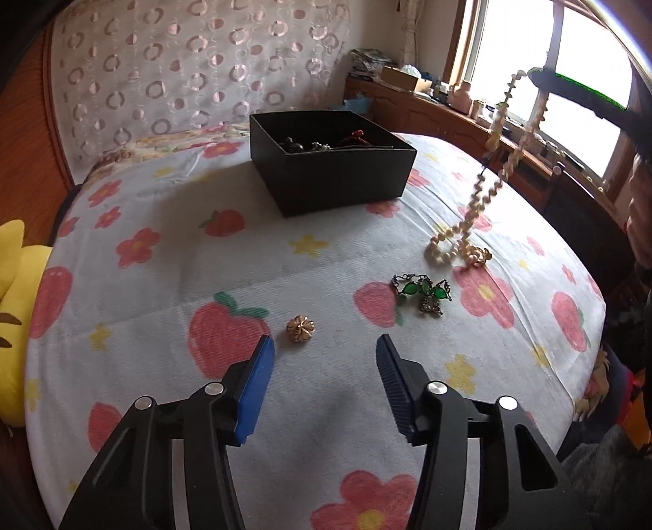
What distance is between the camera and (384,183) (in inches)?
8.51

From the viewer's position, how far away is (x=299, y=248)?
0.18 meters

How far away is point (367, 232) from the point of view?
0.20 m

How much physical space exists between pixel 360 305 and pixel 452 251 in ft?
0.35

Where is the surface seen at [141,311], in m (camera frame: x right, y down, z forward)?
(-0.119, 0.022, 0.129)

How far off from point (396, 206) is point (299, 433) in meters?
0.21

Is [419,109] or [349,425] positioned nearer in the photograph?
[349,425]

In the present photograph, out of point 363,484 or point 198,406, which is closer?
point 198,406

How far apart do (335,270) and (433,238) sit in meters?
0.10

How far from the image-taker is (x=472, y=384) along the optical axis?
0.415 feet

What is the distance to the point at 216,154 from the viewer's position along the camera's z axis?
0.27 m

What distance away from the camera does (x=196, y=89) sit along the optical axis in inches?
50.02

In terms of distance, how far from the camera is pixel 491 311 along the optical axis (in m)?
0.16

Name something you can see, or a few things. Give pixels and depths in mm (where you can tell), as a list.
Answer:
- pearl necklace (476, 192)
- bedspread (163, 285): 144 mm

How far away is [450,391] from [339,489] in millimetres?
73

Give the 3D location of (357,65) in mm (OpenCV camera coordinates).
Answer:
(274, -1847, 1588)

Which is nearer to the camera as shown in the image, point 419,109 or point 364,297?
point 364,297

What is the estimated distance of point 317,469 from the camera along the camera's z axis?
0.303 feet
